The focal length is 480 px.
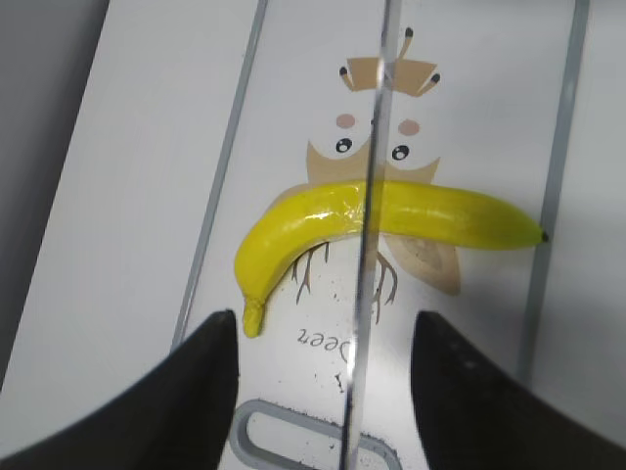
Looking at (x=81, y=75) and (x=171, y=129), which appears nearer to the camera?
(x=171, y=129)

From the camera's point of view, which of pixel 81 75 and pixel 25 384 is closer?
pixel 25 384

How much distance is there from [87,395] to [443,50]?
0.335 m

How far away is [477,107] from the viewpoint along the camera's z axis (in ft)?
0.923

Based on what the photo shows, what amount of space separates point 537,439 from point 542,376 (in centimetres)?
21.7

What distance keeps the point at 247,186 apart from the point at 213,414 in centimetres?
23.2

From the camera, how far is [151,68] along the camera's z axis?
36.2cm

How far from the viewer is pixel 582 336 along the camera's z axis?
25.5 centimetres

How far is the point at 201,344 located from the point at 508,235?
19.0cm

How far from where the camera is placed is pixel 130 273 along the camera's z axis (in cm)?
34.7

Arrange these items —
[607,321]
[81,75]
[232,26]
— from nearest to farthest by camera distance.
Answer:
[607,321] < [232,26] < [81,75]

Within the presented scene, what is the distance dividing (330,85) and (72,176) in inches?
8.40

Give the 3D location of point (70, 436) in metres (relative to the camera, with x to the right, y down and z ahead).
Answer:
(-0.034, 0.030, 0.068)

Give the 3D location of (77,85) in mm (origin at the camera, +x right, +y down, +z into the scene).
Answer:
(-194, -111, 396)

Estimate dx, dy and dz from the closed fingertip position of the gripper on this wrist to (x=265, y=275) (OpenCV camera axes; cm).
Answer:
(-3.1, -0.1, 15.9)

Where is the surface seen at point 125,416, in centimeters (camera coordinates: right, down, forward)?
(-2.9, 3.0, 7.4)

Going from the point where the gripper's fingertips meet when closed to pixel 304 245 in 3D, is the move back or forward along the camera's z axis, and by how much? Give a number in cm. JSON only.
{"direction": "forward", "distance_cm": 15.5}

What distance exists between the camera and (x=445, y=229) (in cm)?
24.8

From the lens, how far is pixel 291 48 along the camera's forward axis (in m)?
0.323

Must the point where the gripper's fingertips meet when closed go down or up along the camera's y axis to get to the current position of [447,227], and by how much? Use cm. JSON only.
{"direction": "up", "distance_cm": 2.9}

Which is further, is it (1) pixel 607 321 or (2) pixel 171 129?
(2) pixel 171 129

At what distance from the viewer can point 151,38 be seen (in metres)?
0.366

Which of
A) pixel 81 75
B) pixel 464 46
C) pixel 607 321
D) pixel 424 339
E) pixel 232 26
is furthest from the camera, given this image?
pixel 81 75

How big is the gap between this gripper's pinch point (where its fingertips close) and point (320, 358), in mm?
178

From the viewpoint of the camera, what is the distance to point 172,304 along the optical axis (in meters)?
0.332

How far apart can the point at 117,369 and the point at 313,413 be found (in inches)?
5.82

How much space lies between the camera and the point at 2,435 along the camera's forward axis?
1.203 ft
